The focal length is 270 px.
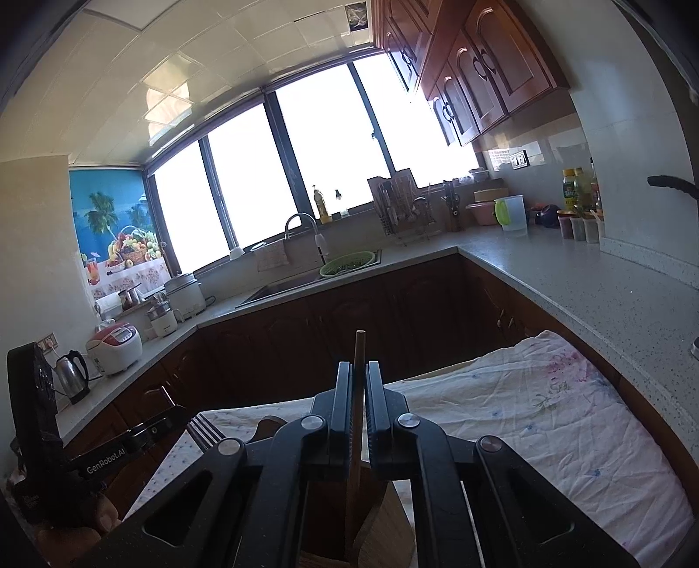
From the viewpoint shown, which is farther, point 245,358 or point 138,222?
point 138,222

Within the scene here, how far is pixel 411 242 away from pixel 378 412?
147.2 centimetres

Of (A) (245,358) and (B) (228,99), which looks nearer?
(A) (245,358)

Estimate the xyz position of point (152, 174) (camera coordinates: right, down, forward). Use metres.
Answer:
(-1.874, -1.159, 1.755)

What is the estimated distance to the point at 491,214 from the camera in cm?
125.3

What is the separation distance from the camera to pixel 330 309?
1.239 metres

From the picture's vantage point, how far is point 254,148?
171.7 centimetres

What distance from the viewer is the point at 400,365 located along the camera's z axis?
4.269ft

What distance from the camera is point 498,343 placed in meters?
0.829

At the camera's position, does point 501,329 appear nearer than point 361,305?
Yes

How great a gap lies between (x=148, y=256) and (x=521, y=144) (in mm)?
2723

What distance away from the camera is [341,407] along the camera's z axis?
88mm

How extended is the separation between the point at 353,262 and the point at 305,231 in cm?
46.5

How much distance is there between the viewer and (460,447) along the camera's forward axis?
0.224 feet

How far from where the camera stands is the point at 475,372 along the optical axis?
1.285 feet

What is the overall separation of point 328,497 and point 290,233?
1.751 meters

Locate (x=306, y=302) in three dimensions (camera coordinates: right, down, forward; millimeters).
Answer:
(-223, 10, 1237)
